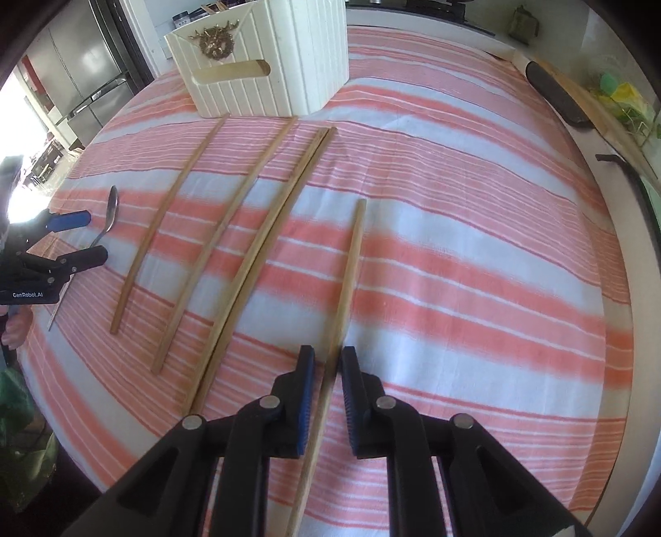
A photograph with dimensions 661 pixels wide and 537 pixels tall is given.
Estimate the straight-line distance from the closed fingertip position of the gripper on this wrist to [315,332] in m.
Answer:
0.01

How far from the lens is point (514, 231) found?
0.463 ft

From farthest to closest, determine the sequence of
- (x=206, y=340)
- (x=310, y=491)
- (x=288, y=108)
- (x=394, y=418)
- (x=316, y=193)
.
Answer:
(x=288, y=108) → (x=316, y=193) → (x=206, y=340) → (x=310, y=491) → (x=394, y=418)

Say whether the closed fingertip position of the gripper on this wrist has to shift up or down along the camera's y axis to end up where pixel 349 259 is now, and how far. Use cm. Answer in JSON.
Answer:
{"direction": "up", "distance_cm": 5.1}

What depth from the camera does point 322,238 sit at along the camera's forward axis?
0.15 metres

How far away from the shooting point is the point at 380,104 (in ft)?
0.65

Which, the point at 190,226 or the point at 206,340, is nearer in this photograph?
the point at 206,340

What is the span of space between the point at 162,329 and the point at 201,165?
0.14 meters

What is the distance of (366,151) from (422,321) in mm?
133

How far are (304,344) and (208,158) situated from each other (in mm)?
182

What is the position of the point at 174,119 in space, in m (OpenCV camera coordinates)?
(-0.198, -0.216, 0.234)

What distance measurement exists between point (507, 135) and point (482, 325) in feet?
0.70

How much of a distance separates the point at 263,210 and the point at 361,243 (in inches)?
2.71

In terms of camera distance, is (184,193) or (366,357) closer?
(366,357)

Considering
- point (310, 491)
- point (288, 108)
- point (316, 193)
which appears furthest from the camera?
point (288, 108)

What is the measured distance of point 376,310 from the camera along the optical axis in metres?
0.13

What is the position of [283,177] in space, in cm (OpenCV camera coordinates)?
(-3.1, -7.8, 17.1)

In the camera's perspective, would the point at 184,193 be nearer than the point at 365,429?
No

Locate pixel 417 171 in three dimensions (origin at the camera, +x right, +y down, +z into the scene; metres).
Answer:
(0.067, -0.083, 0.163)

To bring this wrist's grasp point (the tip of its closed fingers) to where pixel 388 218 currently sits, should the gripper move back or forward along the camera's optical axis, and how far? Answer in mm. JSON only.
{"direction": "forward", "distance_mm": 21}

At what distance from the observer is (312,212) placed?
157mm

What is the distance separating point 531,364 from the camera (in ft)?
0.36

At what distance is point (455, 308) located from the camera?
12.7cm

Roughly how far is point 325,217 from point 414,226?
0.06 metres

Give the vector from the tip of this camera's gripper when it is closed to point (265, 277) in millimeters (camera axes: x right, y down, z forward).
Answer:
(-36, -41, 15)

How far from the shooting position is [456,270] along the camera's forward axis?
135 mm

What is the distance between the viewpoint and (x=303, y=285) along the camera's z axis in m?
0.14
